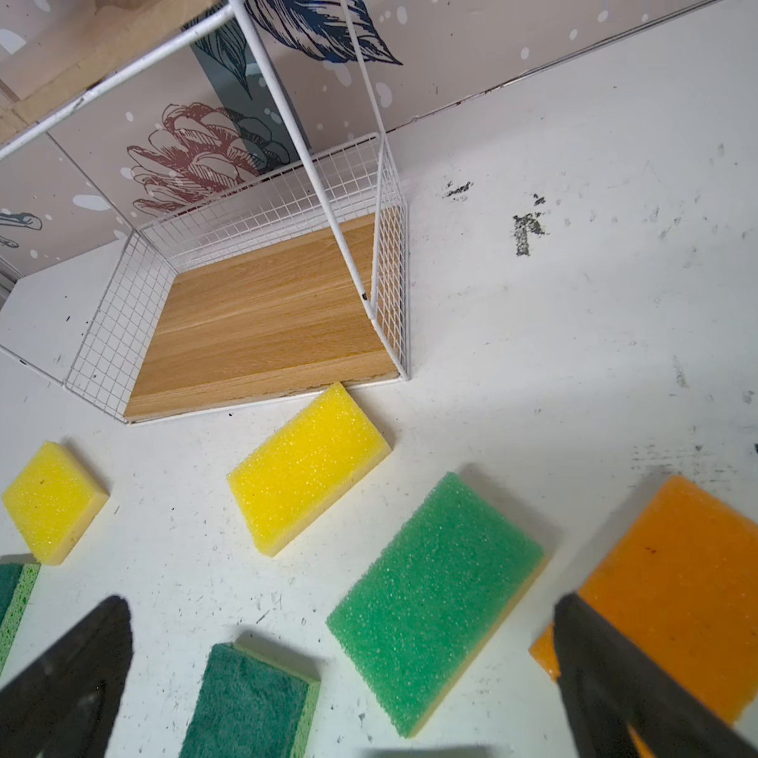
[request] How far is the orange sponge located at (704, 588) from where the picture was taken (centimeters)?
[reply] 19.8 cm
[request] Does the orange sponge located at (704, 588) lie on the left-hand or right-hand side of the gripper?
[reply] Right
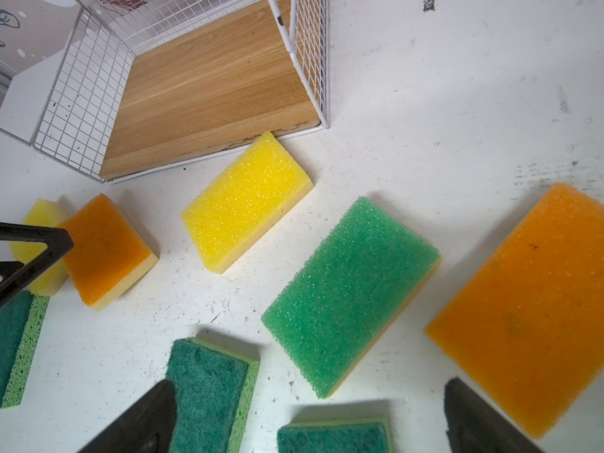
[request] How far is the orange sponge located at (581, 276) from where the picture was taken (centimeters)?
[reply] 14.3 cm
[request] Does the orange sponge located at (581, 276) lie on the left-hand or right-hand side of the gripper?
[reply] Right
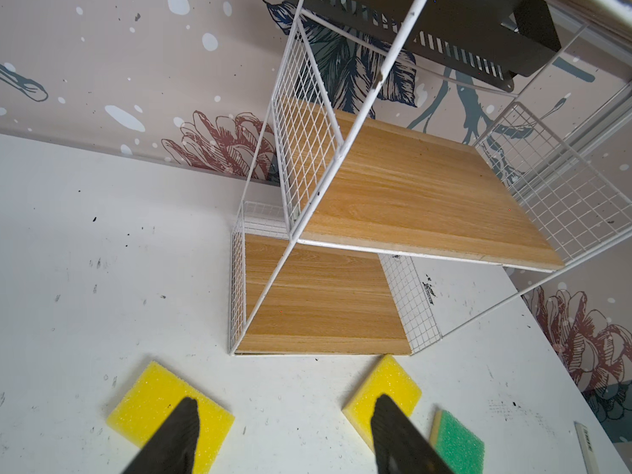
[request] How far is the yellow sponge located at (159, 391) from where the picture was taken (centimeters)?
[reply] 31.7 cm
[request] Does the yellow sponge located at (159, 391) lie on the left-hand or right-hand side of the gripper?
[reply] Left
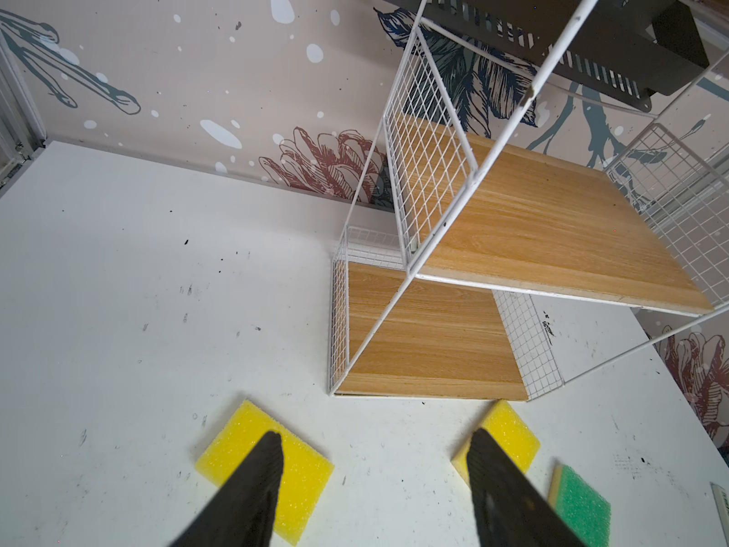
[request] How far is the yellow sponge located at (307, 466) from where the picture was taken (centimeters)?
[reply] 30.9 cm
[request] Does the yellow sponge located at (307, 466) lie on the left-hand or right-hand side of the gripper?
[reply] Left
